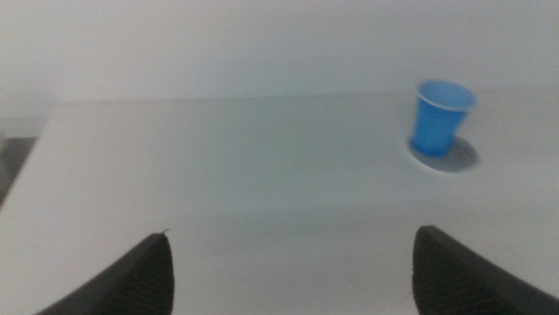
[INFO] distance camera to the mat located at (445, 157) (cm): 51.0
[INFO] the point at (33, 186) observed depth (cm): 43.7
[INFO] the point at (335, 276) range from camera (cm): 35.7
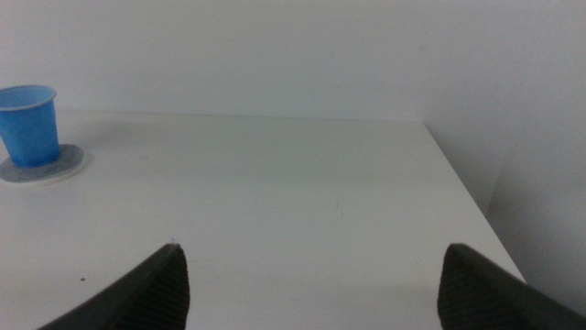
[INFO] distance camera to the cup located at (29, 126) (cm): 45.0
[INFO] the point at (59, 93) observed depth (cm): 62.0
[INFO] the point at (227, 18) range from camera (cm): 57.0
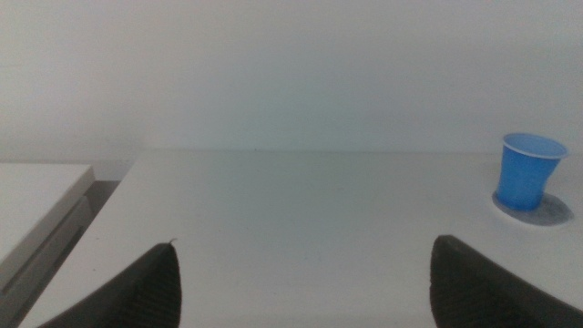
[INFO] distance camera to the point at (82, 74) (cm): 59.1
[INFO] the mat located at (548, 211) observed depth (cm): 49.9
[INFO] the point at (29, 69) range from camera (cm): 58.5
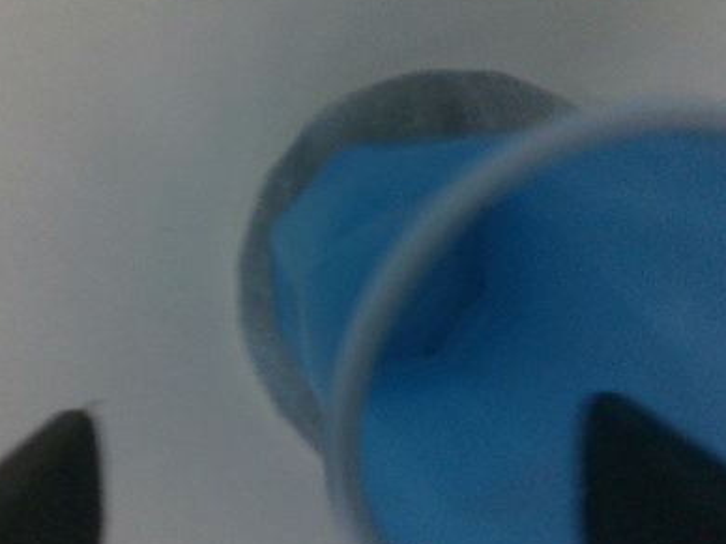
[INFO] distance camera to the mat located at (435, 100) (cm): 18.3
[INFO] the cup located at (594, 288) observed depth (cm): 19.3
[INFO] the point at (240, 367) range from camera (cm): 18.0
